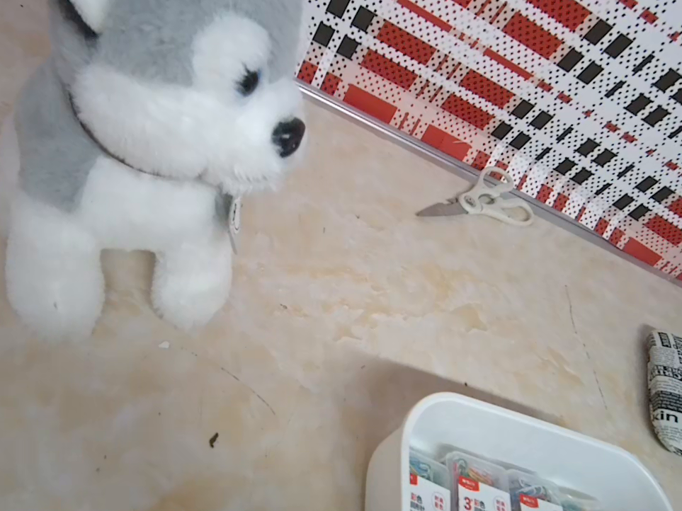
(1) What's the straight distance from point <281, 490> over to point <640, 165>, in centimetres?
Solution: 63.3 centimetres
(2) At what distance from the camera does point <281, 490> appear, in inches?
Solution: 11.4 inches
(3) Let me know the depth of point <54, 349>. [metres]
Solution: 0.268 metres
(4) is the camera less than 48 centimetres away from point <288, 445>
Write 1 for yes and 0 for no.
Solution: 1
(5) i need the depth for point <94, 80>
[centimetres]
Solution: 18.2 centimetres
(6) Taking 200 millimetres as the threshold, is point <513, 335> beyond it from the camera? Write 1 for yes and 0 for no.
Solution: 1
